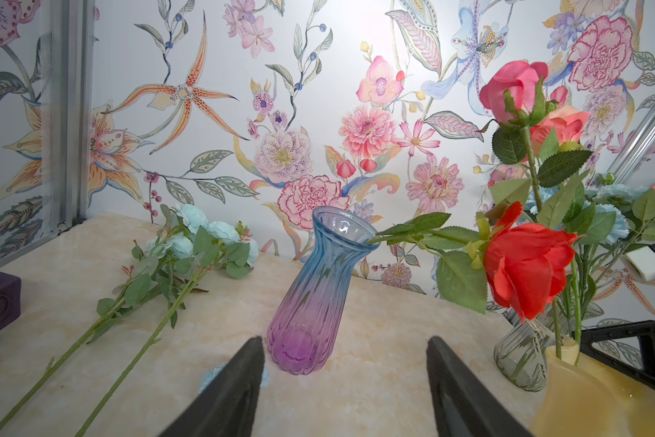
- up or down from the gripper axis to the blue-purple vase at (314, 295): down
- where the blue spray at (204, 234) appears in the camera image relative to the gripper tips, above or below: above
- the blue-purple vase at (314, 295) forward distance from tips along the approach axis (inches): 7
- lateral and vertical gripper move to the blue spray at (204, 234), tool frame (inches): left by 10 and down by 5
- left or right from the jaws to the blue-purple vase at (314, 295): left
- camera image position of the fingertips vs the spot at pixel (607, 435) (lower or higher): higher
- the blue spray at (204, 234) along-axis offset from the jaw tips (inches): 12
